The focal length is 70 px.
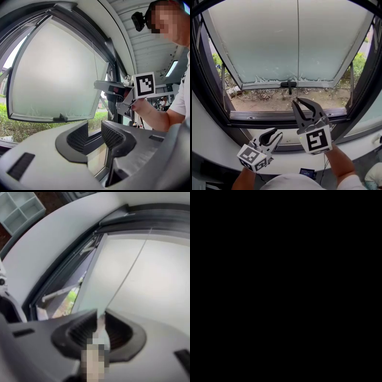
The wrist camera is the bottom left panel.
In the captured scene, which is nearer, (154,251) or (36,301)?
(154,251)

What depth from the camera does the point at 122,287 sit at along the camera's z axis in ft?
1.32

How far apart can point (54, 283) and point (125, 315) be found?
0.45m

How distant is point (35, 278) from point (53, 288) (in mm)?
134

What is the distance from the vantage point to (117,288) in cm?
42.6

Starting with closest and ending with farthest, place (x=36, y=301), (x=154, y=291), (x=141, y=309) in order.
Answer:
(x=154, y=291)
(x=141, y=309)
(x=36, y=301)

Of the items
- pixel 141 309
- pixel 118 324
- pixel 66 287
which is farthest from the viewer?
pixel 66 287

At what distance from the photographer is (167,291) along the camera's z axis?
0.820ft

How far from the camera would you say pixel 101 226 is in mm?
463

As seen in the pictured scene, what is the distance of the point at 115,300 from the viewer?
0.42 m

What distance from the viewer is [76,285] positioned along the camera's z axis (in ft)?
1.85

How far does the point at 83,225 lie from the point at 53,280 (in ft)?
1.54

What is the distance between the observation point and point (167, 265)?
0.831 ft

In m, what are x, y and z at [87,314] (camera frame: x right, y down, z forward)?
(-0.009, 0.034, 0.089)

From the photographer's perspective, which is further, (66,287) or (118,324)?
(66,287)

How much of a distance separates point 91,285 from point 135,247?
0.41 metres

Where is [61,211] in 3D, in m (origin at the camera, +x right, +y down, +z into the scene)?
(-0.229, -0.470, 0.296)

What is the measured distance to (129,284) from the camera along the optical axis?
381 mm

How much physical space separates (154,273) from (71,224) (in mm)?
611

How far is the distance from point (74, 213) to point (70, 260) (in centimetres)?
35.6

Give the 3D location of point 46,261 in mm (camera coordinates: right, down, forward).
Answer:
(-315, -154, 403)

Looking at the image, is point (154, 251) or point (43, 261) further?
point (43, 261)

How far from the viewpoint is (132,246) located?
387 millimetres
